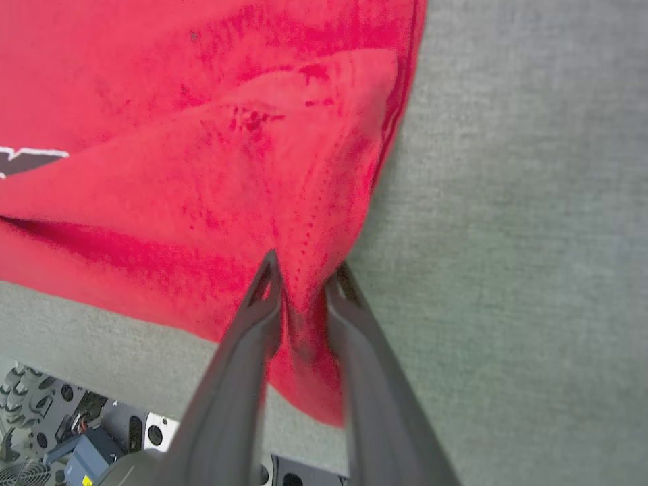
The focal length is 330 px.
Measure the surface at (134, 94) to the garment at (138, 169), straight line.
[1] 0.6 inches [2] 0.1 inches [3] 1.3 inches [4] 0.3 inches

3

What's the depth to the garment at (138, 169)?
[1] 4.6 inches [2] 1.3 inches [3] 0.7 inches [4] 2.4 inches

1

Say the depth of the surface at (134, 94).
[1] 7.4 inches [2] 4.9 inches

2

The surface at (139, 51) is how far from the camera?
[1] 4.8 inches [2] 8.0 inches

1

